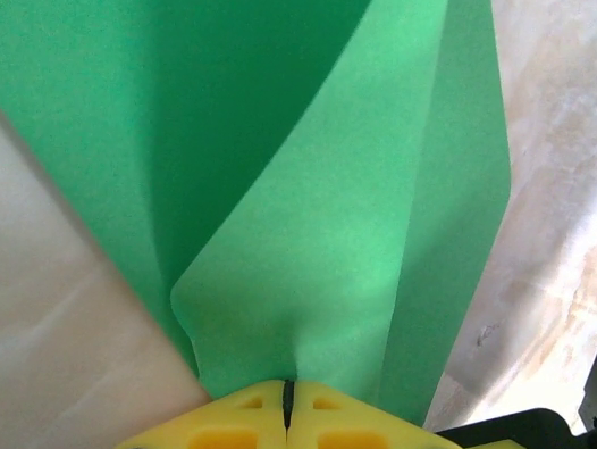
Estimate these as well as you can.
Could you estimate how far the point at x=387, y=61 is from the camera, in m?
~0.084 m
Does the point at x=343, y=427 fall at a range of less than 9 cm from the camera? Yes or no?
yes
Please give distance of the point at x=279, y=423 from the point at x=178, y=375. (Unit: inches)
~0.8 in
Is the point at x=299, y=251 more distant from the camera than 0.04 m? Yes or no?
yes
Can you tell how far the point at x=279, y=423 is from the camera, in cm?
~7.0 cm
